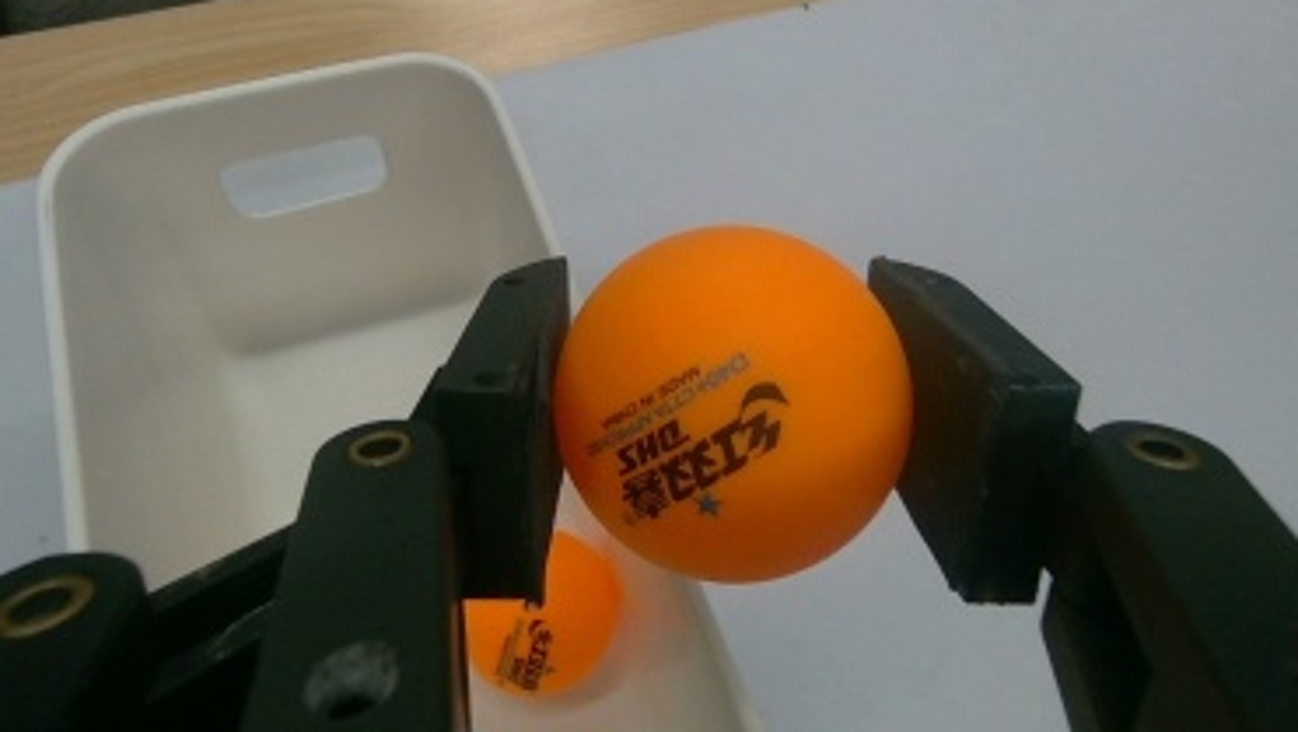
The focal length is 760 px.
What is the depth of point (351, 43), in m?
0.344
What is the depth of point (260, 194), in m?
0.272
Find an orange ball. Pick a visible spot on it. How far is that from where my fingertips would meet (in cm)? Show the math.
Where the fingertips would meet: at (708, 325), depth ≈ 11.2 cm
Orange ball: at (533, 646), depth ≈ 17.9 cm
Ahead = object depth − fingertip depth = 17.9 − 11.2 = 6.7 cm
Right of the fingertips ≈ -3.5 cm
Down from the fingertips ≈ 7.7 cm
Total distance = √(ahead² + right² + down²) = √(6.7² + (-3.5)² + 7.7²) = 10.8 cm
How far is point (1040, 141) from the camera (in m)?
0.326
